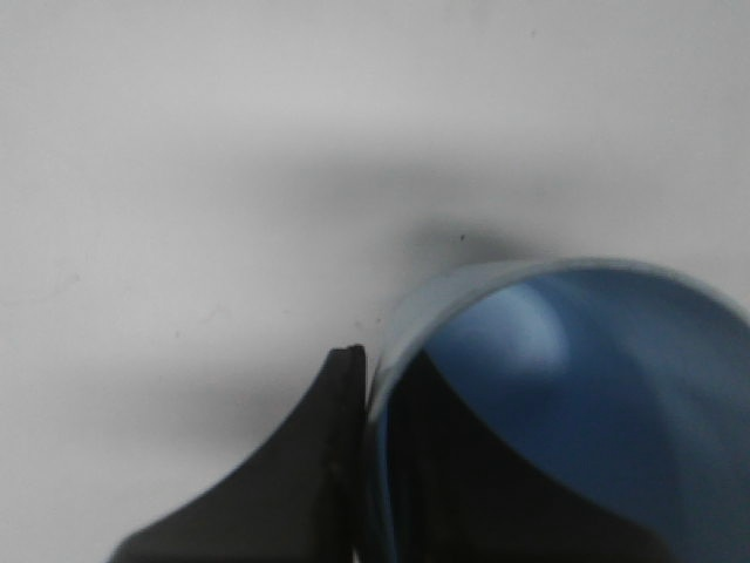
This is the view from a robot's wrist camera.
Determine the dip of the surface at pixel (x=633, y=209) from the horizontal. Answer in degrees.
0
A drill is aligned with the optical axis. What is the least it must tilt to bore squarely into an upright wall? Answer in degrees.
82
